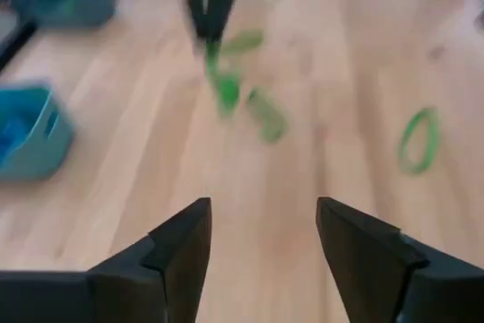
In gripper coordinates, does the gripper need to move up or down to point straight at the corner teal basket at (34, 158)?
down
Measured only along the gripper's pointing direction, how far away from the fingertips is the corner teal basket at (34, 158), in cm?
18.4 cm
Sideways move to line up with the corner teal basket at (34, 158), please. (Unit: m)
left 0.220 m
